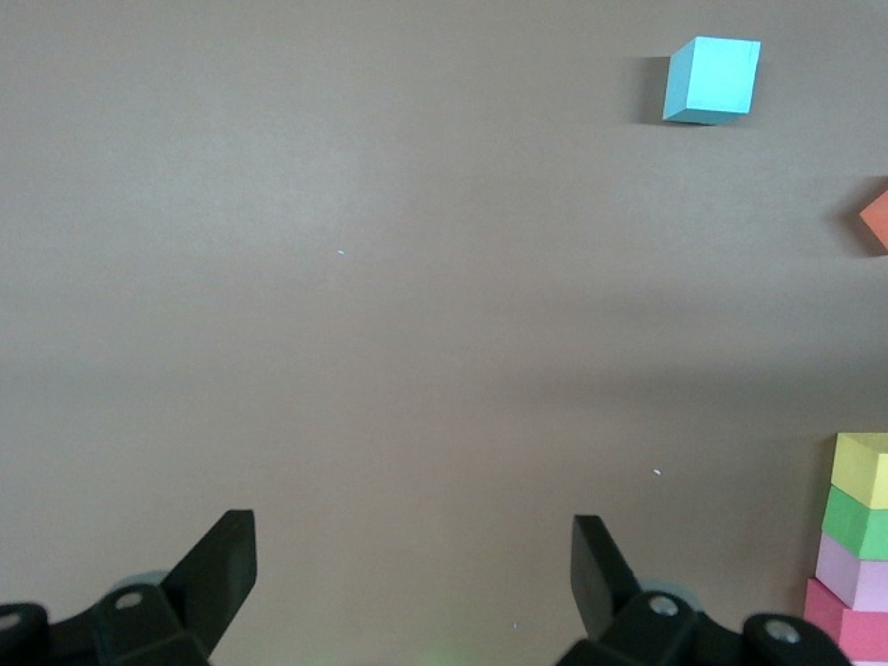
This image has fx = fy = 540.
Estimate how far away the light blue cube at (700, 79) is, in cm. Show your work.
Physical size ≈ 7.7 cm
Opposite edges: (668, 76), (753, 85)
Size in the image = sqrt((753 - 668)^2 + (85 - 76)^2) = 85 px
Distance from the camera = focal length * physical size / size in the image = 540 * 7.7 / 85 = 48.9 cm
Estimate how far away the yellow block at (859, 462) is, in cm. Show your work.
Physical size ≈ 7.4 cm
Opposite edges: (859, 433), (859, 501)
Size in the image = 501 - 433 = 68 px
Distance from the camera = focal length * physical size / size in the image = 540 * 7.4 / 68 = 58.8 cm
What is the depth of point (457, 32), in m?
0.535
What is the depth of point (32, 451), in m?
0.622
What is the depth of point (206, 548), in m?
0.124
